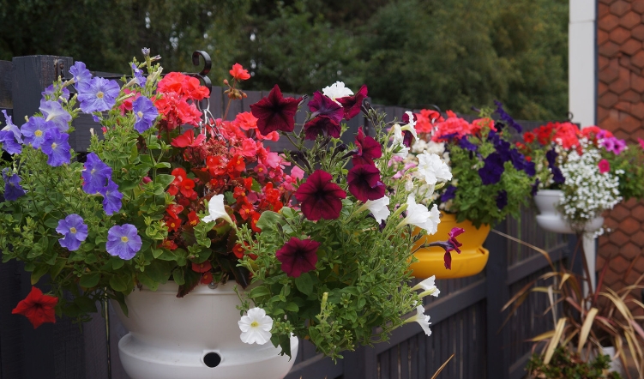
(1) Need the white planter pot located at [555, 216]'s length. Reply in plain English.
Solution: Looks like 0.27 m.
(2) Before I pick it up, is the purple petunia flower located at [320, 196] wider than 0.2 m? Return a boolean.
Solution: false
(3) The red flower cluster located at [179, 100] width? Reply in plain English.
Solution: Approximately 0.10 m.
(4) For this image, determine the depth of the red flower cluster located at [179, 100]. Reply in plain English.
Solution: Roughly 1.94 m.
